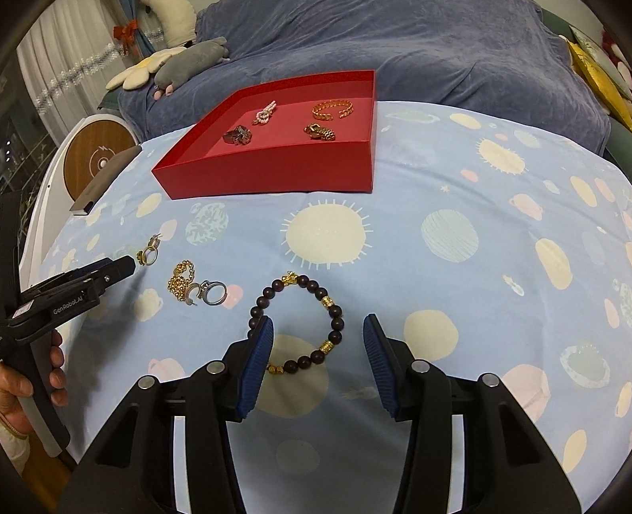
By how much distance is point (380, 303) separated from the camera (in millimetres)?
146

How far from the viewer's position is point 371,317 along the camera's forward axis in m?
0.115

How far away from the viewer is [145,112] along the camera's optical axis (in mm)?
845

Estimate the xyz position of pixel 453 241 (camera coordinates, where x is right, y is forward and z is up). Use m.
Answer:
(0.101, 0.160, 0.012)

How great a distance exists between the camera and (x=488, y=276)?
5.46 inches

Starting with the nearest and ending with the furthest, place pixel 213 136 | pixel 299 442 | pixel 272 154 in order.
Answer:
1. pixel 299 442
2. pixel 272 154
3. pixel 213 136

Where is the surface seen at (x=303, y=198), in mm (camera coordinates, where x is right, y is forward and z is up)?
(-11, 210, 51)

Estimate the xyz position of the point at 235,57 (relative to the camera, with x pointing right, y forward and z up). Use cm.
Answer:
(-41.7, 90.2, 102.6)

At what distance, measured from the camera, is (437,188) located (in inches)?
7.53

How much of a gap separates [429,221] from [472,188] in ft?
0.216

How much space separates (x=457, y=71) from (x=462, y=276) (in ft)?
2.462

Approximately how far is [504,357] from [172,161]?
0.373m

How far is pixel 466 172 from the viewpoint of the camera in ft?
0.649

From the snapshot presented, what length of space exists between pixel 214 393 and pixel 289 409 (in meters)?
0.070

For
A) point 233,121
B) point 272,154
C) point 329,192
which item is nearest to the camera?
point 272,154

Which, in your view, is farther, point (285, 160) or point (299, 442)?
point (285, 160)

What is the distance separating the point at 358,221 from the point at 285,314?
88 mm

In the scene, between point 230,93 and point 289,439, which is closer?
point 289,439

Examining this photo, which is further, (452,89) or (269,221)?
(452,89)

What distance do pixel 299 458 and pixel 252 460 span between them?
2.9cm

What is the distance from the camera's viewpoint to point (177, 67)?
0.763m

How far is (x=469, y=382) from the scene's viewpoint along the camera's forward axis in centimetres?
6.7

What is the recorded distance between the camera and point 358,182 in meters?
0.192
